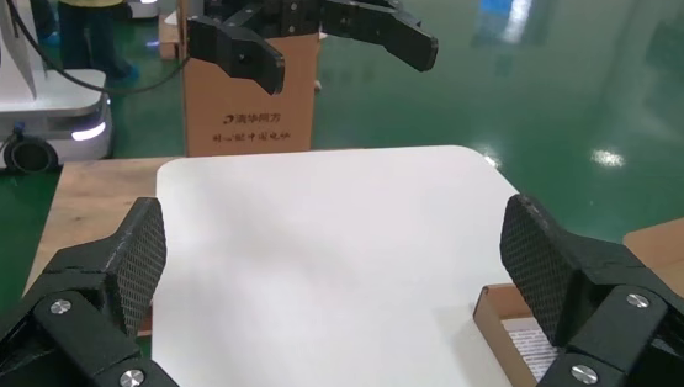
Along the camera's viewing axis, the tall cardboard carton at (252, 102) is 164.9 centimetres out.
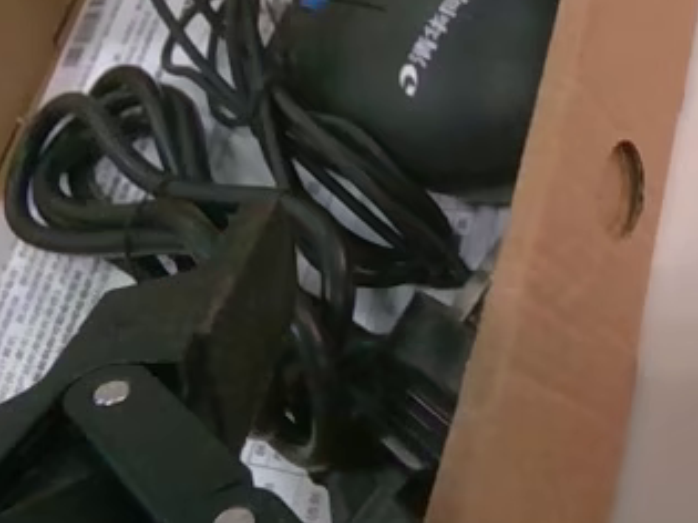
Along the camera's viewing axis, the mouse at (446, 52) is 18.9 centimetres out.
